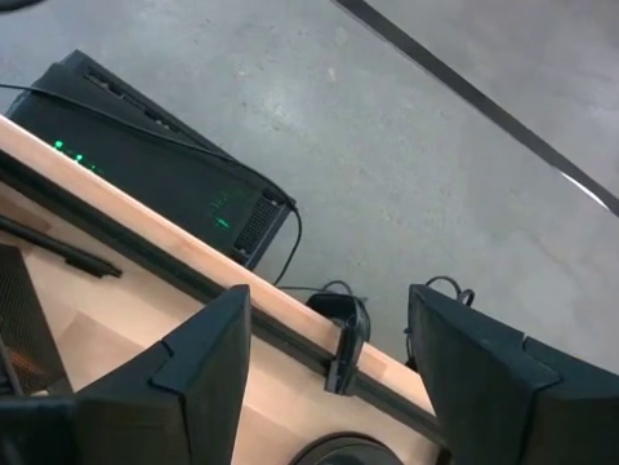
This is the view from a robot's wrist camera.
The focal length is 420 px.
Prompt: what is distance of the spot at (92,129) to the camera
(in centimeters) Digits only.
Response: 63.5

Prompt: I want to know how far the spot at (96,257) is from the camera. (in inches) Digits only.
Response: 13.0

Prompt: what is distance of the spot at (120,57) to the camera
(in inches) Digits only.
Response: 49.0

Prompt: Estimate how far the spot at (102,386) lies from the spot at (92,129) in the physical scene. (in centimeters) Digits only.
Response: 67.7

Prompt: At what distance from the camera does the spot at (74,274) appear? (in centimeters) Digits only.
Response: 32.6

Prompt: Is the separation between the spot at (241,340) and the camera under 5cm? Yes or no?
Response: no

